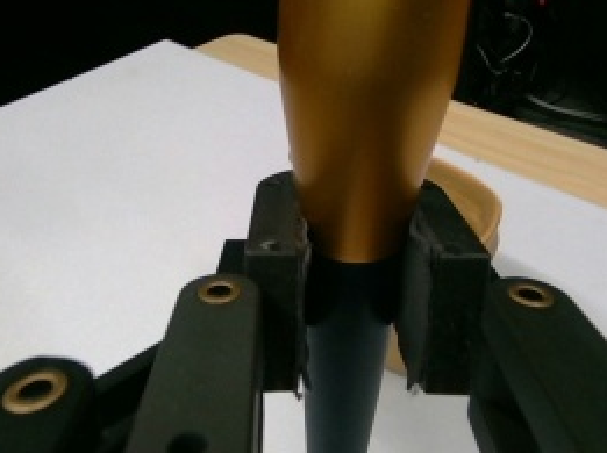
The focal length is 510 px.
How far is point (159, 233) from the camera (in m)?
0.327
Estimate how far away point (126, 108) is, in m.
0.470
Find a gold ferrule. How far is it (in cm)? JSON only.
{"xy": [373, 1], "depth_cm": 6.0}
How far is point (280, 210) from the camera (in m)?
0.085
